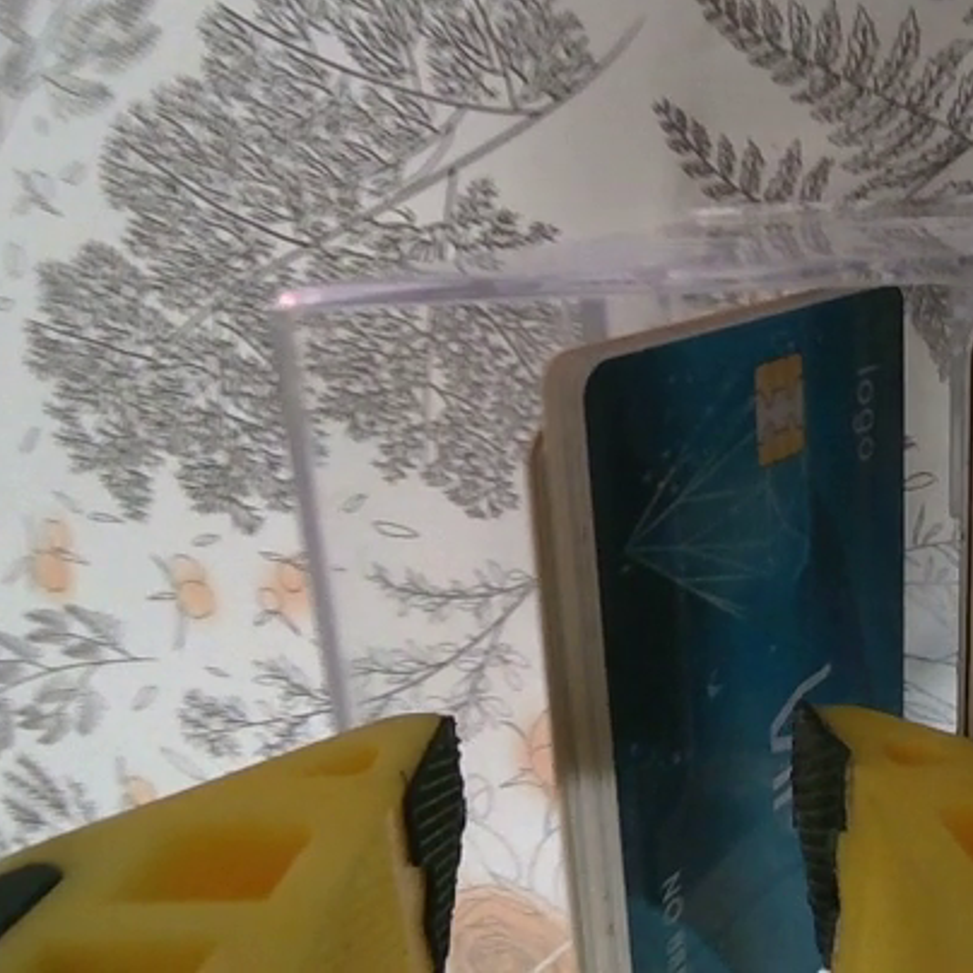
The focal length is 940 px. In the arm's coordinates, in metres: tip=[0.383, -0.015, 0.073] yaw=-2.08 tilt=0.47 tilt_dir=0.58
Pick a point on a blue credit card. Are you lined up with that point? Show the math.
Blue credit card: pixel (783, 497)
Going straight down, the gripper lands at: (628, 752)
Offset right in the picture ~ 0.009 m
Offset up in the picture ~ 0.020 m
Picture right, in the arm's axes = (cos(yaw), sin(yaw)) = (cos(-2.08), sin(-2.08)) = (-0.487, -0.873)
Picture up, in the arm's axes = (-sin(yaw), cos(yaw)) = (0.873, -0.487)
Move = offset right * picture right + offset up * picture up = 0.009 * (-0.487, -0.873) + 0.020 * (0.873, -0.487) = (0.013, -0.018) m
Target = tip + move = (0.383, -0.015) + (0.013, -0.018) = (0.396, -0.033) m
Length of the move = sqrt(0.013**2 + (-0.018)**2) = 0.022 m
Lined up (within 0.02 m)? 0.022 >= 0.02, so no
